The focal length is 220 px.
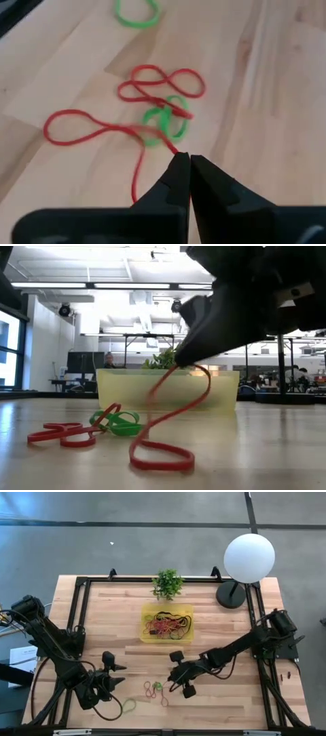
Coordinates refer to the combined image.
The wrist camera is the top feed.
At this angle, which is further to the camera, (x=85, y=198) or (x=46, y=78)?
(x=46, y=78)

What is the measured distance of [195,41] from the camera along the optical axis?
232 mm

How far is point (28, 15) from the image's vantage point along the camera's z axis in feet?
0.743

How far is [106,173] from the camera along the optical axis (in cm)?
15.9

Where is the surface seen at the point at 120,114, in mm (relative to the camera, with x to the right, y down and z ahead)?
(-35, -6, 182)

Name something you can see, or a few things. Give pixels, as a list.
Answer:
- small green band (163, 122)
- twisted red band (166, 79)

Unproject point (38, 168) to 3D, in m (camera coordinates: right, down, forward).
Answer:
(-0.086, 0.033, 0.156)

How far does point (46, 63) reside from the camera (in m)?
0.200

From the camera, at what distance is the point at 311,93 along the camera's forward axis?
0.213 m

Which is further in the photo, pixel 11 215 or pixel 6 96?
pixel 6 96

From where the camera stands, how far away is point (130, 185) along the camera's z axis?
6.15 inches

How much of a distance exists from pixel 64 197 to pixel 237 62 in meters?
0.196

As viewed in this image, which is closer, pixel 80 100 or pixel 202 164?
pixel 202 164

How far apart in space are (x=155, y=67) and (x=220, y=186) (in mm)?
158

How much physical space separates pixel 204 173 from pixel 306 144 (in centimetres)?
15.2

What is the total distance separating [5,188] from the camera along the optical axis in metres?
0.148

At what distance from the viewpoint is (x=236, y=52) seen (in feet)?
0.753

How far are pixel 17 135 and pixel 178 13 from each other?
0.203 m
